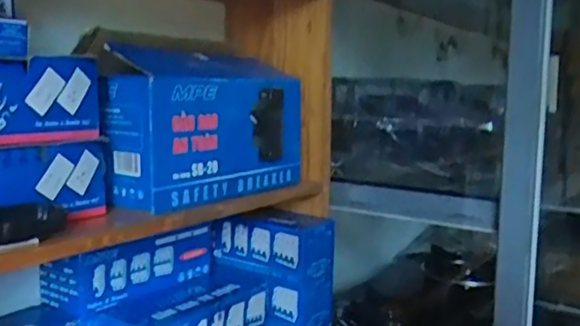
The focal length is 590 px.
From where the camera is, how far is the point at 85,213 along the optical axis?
62.9 cm

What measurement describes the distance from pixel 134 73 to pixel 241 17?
0.400 meters

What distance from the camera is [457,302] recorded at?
1.259 meters

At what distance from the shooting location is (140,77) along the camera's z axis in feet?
2.172

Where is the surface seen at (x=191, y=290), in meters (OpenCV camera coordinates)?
(-0.138, 0.180, 0.826)

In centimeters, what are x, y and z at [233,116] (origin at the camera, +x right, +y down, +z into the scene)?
(-7.3, -5.9, 75.3)

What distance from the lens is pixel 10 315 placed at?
0.732 metres

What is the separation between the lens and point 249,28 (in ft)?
3.389

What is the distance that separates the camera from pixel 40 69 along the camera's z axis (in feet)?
1.848

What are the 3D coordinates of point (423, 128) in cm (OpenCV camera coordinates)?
(20.0, -5.2, 87.6)

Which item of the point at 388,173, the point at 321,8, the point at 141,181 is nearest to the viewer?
the point at 141,181

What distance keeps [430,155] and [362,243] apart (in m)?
0.732

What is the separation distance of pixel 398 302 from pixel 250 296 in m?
0.478

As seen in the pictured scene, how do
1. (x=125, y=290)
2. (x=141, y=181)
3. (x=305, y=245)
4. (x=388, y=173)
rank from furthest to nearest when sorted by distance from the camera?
1. (x=388, y=173)
2. (x=305, y=245)
3. (x=125, y=290)
4. (x=141, y=181)

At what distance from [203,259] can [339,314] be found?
0.367m

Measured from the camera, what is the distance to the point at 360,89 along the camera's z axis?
3.489ft

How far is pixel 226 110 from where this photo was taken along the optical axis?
74.1 centimetres

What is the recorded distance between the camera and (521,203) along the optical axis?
0.833m

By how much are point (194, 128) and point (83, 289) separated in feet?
0.774

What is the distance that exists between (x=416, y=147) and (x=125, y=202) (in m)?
0.480

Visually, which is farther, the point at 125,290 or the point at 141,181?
the point at 125,290

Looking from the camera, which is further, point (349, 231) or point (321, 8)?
point (349, 231)

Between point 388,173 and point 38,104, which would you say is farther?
point 388,173
